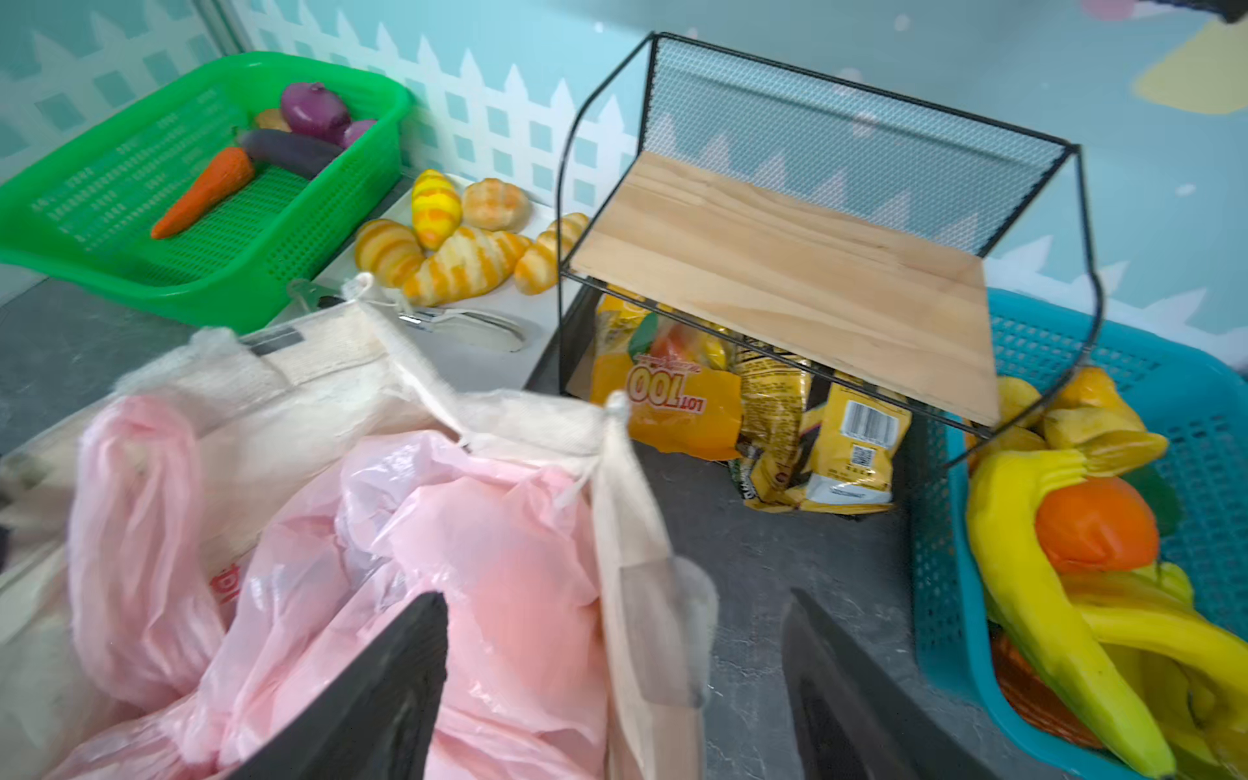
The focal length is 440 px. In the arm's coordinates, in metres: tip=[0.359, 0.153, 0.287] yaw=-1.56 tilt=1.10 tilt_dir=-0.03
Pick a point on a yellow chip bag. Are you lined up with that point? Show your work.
Yellow chip bag: at (660, 361)
Spot straight below the gripper: (588, 667)
Offset right in the image ≈ 0.058 m
Offset up in the image ≈ 0.207 m
Image right, in the arm's axes = (cos(yaw), sin(yaw)) = (cos(-1.56), sin(-1.56)) = (0.011, -1.000)
Image up, in the arm's axes = (-sin(yaw), cos(yaw)) = (1.000, 0.011)
Move = offset right × image right + offset up × image up = 0.058 × (0.011, -1.000) + 0.207 × (1.000, 0.011) = (0.208, -0.056) m
Goal = tip + move = (0.359, 0.153) + (0.208, -0.056) = (0.567, 0.097) m
Length of the move = √(0.208² + (-0.056)²) = 0.215 m
Lined up (within 0.02 m)? 0.215 ≥ 0.02, so no
